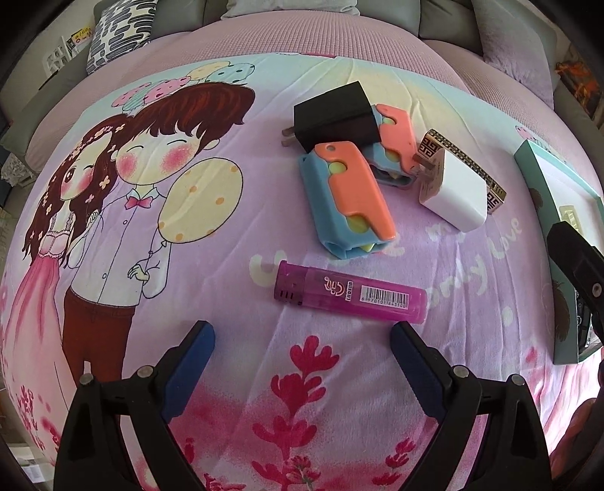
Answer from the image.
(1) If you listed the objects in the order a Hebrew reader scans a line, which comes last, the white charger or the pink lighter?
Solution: the pink lighter
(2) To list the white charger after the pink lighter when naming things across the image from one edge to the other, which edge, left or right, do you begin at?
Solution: left
